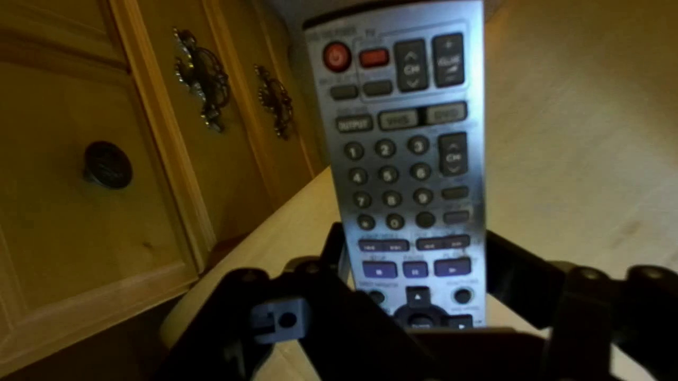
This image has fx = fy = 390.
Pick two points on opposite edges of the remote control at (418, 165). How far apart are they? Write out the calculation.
Physical span: about 4.9 cm
Opposite edges: (331, 167), (483, 164)
Apparent span = sqrt((483 - 331)^2 + (167 - 164)^2) = 152 px
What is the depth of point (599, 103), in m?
0.231
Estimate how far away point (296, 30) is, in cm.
66.7
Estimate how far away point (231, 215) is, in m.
0.374
